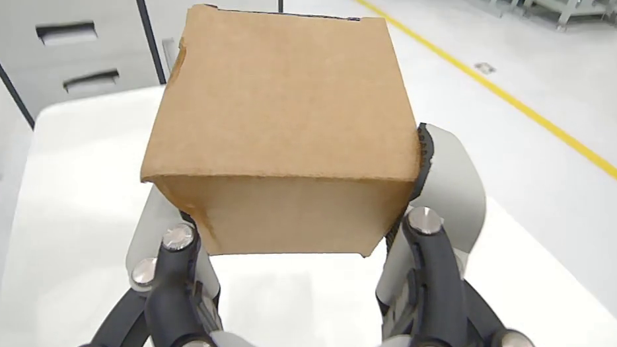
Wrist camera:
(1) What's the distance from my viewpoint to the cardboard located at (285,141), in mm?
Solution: 95 millimeters, roughly.
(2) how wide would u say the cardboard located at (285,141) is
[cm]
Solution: I'd put it at 8.0 centimeters.
